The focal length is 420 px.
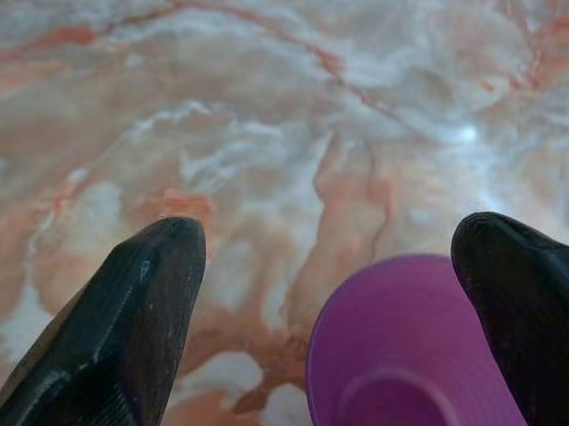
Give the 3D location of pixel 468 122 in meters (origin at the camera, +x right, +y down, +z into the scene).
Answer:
(0.131, -0.064, 0.292)

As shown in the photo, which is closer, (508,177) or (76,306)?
(76,306)

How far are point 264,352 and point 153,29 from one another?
342mm

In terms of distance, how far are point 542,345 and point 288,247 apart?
166 millimetres

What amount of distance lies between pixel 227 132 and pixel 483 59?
0.743ft

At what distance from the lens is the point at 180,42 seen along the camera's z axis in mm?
383

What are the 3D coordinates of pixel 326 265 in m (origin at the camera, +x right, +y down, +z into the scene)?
(0.022, 0.028, 0.220)

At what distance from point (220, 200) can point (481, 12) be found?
0.334 metres

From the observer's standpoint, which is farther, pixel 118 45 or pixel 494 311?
pixel 118 45

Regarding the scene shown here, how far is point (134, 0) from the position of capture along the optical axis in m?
0.449

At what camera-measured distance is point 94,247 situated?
0.770ft

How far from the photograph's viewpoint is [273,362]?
189mm

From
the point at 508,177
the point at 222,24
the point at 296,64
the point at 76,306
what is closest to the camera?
the point at 76,306

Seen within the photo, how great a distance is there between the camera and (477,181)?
0.836ft

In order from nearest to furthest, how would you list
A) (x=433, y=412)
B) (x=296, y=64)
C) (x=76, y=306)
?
(x=76, y=306)
(x=433, y=412)
(x=296, y=64)

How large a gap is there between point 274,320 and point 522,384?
13.8 centimetres

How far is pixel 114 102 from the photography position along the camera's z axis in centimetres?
32.5

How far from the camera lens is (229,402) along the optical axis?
17.9cm

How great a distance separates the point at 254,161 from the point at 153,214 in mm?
71

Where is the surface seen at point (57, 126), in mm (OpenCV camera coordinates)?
(-166, -64, 309)

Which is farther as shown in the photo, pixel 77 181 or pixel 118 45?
pixel 118 45

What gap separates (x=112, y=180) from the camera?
0.268 metres

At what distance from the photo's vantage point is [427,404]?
0.172 m
